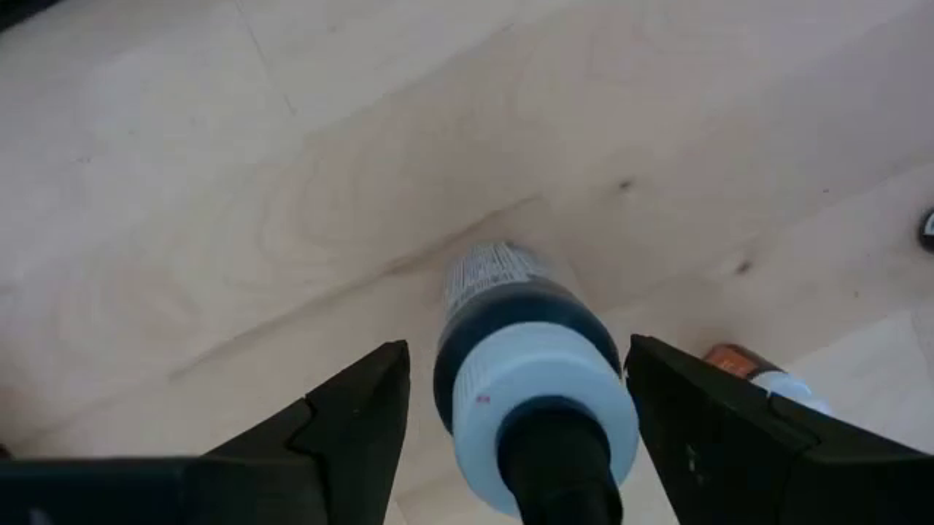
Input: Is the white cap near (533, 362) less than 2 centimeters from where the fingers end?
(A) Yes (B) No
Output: (B) No
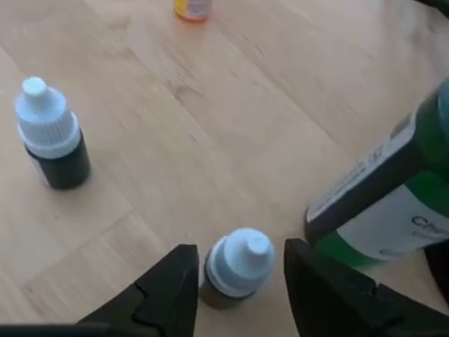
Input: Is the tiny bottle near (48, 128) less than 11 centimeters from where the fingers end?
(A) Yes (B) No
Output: (A) Yes
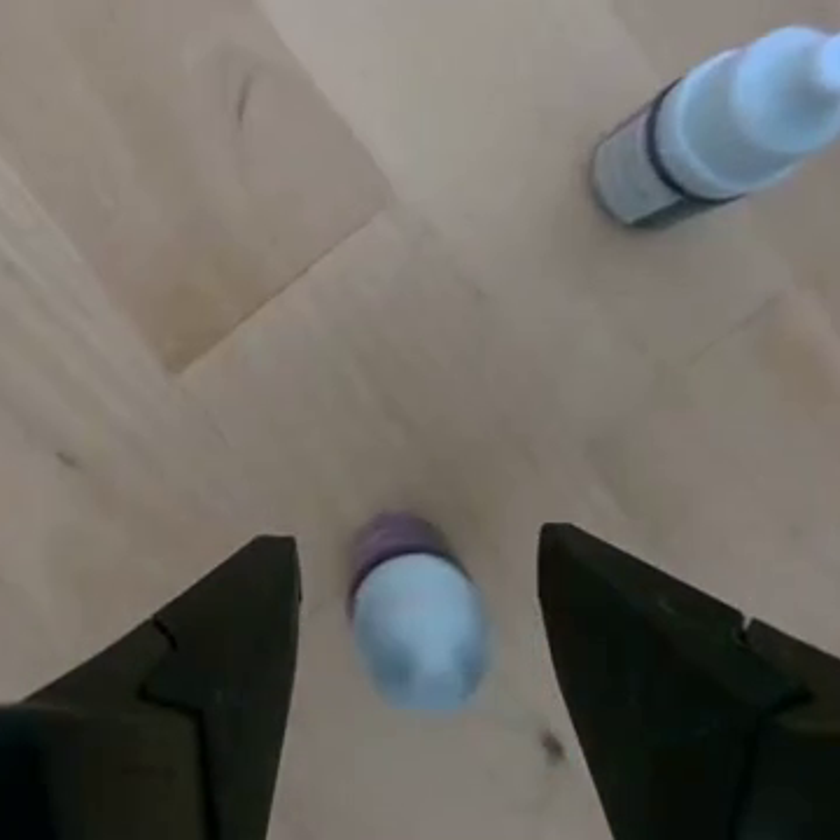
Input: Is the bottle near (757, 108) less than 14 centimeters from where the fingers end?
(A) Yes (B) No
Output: (A) Yes
